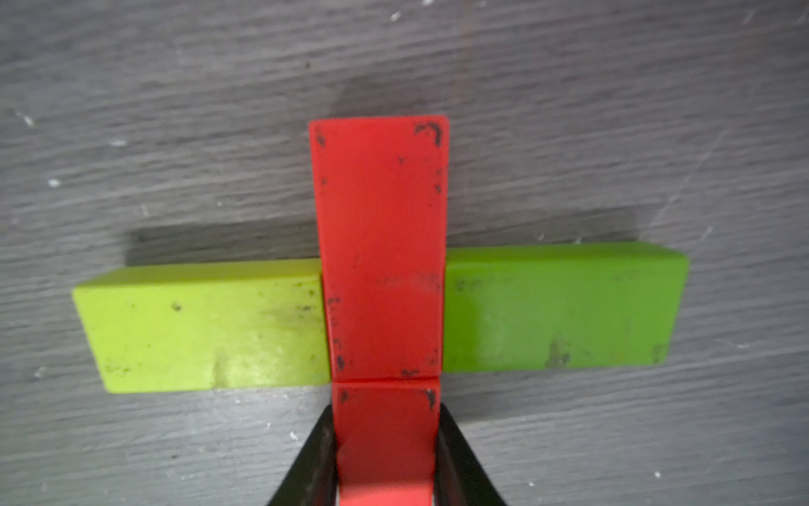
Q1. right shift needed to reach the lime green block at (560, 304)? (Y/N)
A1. Y.

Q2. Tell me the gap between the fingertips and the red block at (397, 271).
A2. About 5.6 centimeters.

